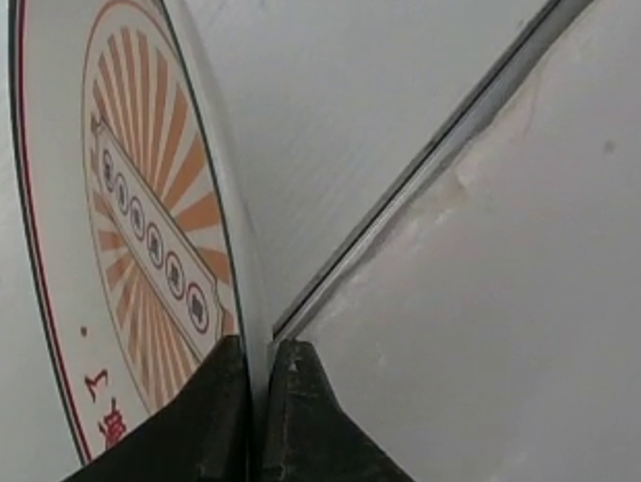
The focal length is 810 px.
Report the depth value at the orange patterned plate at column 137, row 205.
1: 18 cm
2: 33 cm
1
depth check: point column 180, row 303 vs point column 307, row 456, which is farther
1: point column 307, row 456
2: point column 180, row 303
2
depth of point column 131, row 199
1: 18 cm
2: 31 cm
1
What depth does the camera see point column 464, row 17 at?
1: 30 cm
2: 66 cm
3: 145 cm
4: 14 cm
1
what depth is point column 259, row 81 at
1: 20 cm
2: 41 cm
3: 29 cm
3
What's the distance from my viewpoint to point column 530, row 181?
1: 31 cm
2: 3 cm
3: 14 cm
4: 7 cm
1
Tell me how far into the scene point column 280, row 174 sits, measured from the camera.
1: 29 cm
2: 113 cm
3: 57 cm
1
